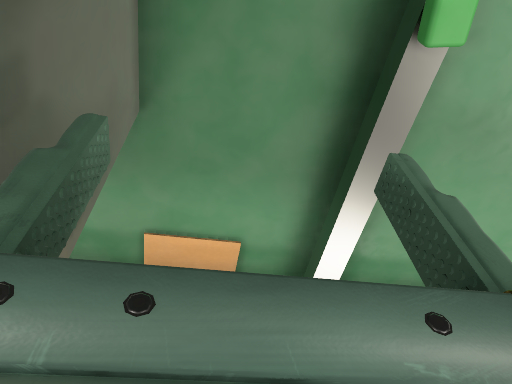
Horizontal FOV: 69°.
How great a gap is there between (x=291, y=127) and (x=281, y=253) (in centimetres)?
20.1

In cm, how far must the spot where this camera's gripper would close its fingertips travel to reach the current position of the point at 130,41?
23.1

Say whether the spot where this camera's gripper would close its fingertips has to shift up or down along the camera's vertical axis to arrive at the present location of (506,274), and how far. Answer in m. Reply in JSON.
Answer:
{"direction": "down", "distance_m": 0.036}

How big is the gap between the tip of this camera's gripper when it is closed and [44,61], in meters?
0.104

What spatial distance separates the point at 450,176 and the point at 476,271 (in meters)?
0.410

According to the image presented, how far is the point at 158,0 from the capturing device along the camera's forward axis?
332 millimetres

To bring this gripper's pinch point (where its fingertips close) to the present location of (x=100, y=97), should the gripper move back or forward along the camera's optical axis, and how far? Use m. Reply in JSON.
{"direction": "forward", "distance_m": 0.104}

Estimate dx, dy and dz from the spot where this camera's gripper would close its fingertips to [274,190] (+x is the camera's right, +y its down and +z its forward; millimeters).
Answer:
(25, 13, 315)

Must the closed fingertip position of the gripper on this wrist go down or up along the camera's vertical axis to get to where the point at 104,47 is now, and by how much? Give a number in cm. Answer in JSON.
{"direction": "up", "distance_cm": 8.3}

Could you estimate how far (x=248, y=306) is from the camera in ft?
0.200

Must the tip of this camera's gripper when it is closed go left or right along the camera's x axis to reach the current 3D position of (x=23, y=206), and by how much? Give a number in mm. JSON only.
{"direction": "left", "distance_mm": 54}

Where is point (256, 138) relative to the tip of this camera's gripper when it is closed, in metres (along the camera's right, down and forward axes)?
(0.002, -0.046, 0.269)

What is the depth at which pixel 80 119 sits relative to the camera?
0.433 ft

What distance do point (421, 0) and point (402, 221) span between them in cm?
24.6

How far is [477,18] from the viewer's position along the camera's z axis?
0.352 metres

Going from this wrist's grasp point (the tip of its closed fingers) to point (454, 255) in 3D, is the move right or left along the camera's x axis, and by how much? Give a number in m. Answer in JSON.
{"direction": "right", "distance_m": 0.058}

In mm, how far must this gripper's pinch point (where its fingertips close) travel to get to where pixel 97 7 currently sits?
158

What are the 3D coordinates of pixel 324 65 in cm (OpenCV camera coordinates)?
(6.8, -12.6, 37.3)

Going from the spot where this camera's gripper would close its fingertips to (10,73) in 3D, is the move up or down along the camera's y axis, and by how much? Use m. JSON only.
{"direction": "up", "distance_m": 0.030}

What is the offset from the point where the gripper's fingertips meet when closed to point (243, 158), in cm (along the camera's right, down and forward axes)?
(-1.3, -2.5, 28.4)
